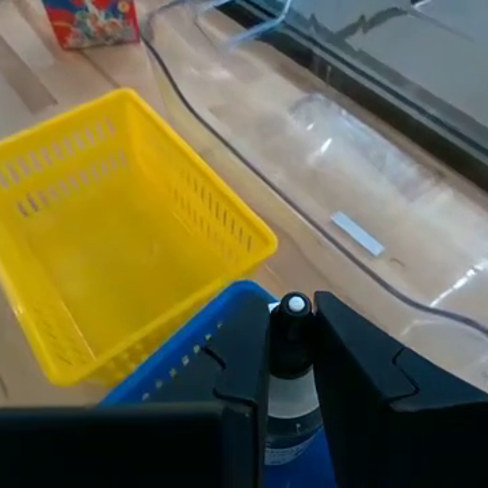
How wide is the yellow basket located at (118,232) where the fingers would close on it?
roughly 11.0 centimeters

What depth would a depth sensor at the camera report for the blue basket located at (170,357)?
roughly 17.5 centimeters

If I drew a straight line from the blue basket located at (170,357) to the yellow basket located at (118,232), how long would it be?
roughly 12.5 centimeters

